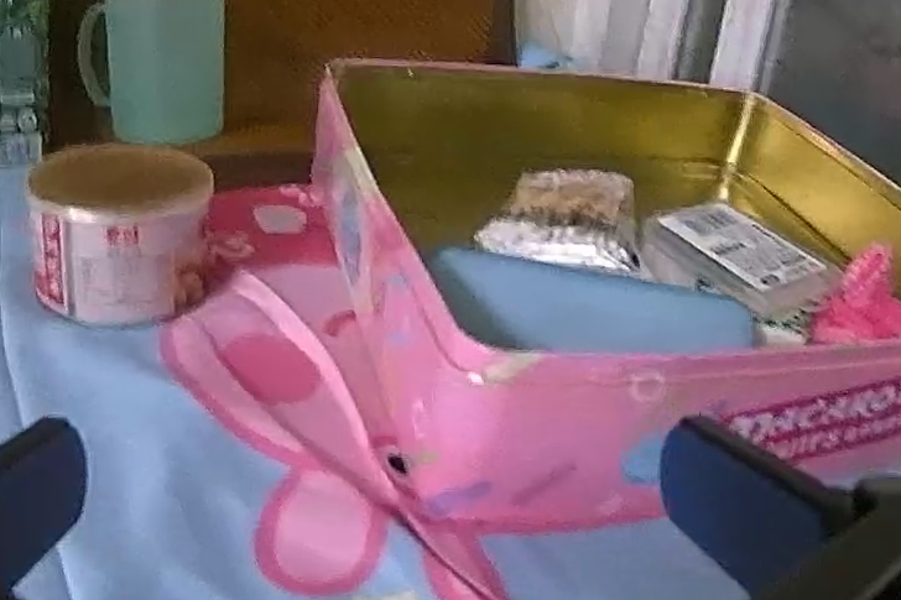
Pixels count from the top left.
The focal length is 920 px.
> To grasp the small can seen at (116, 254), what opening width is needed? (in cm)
7.5 centimeters
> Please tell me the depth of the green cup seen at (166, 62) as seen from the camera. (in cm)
55.5 centimeters
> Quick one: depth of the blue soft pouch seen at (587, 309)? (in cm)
32.9 centimeters
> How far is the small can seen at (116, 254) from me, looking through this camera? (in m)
0.361 meters
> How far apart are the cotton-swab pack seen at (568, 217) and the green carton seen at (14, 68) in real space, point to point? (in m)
0.341 meters
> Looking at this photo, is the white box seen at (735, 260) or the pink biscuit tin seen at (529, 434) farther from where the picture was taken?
the white box
